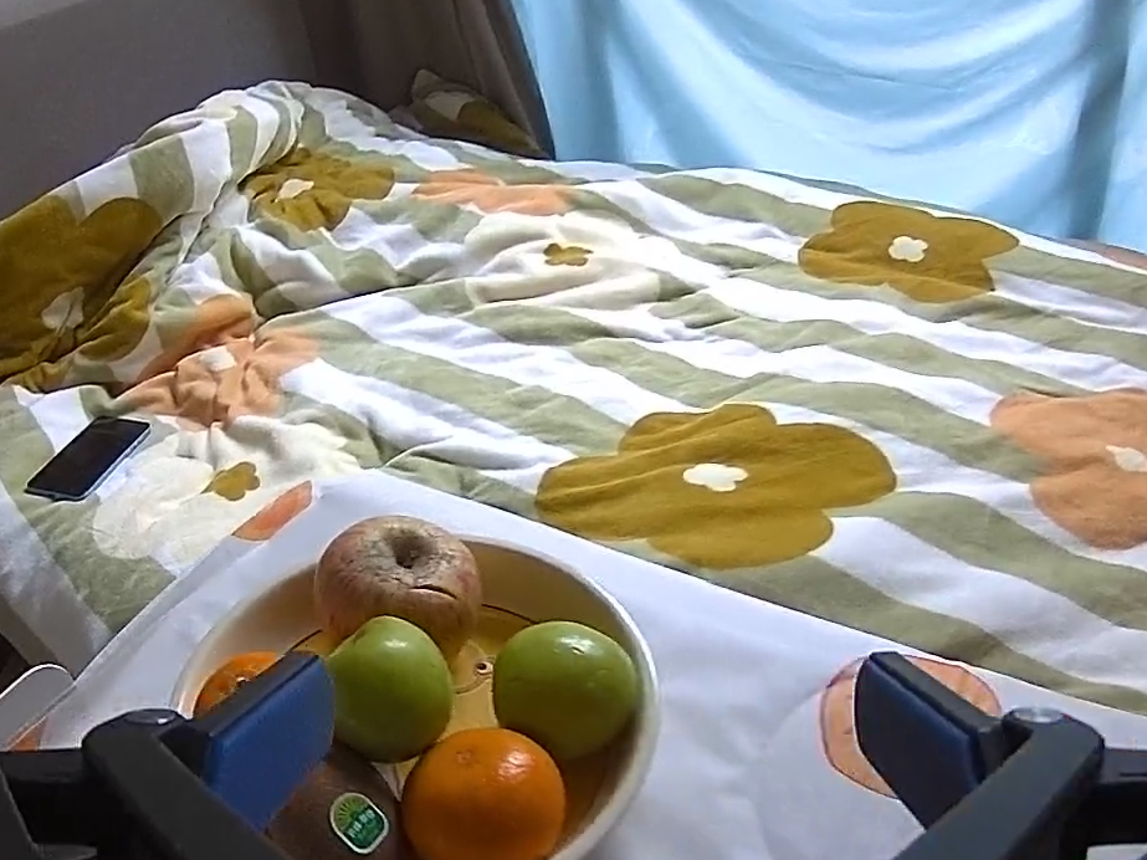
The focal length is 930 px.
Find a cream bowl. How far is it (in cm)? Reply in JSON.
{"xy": [631, 738], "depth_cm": 33.9}
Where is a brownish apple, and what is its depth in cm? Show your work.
Position in the image: (395, 583)
Opposite edges: (316, 569), (482, 598)
Size in the image = sqrt((482 - 316)^2 + (598 - 569)^2) = 169 px
Real size: about 7.1 cm
Depth = focal length * real size / size in the image = 930 * 7.1 / 169 = 39.1 cm
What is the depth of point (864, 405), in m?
0.89
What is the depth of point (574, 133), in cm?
177.5
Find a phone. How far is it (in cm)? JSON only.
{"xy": [87, 459], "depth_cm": 87.7}
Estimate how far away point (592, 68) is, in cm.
168.8
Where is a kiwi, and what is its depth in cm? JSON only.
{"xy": [339, 825], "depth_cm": 29.0}
